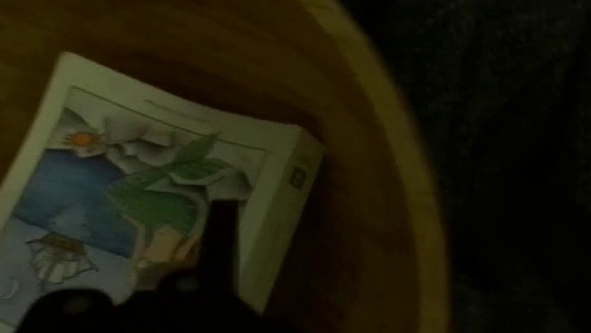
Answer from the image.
<question>the depth at point [8, 231] (centimetres)? No need to be exact. Just the number.</question>
<answer>29</answer>
<question>Between point [13, 184] and point [88, 101], how far is it (centimetres)? No need to be exact. Just the number.</question>
<answer>5</answer>
<question>what depth is point [13, 184] at
Answer in centimetres. No need to be exact. Just the number.</question>
<answer>30</answer>
<question>Give the 3D distance separating point [8, 231] and point [263, 144]. Answer in centimetres. No need to be exact. Just the number.</question>
<answer>12</answer>
